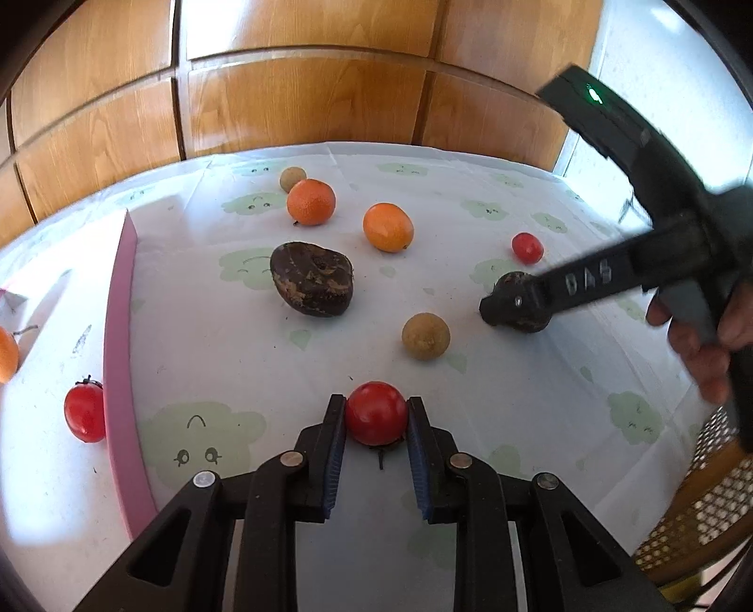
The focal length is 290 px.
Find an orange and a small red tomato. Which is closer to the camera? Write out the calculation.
Orange: at (388, 228), depth ≈ 19.0 cm
Small red tomato: at (375, 408), depth ≈ 10.3 cm
Compare the depths: 10.3 < 19.0
Closer: small red tomato
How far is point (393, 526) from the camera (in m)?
0.094
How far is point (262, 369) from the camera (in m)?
0.133
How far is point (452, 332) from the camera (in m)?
0.166
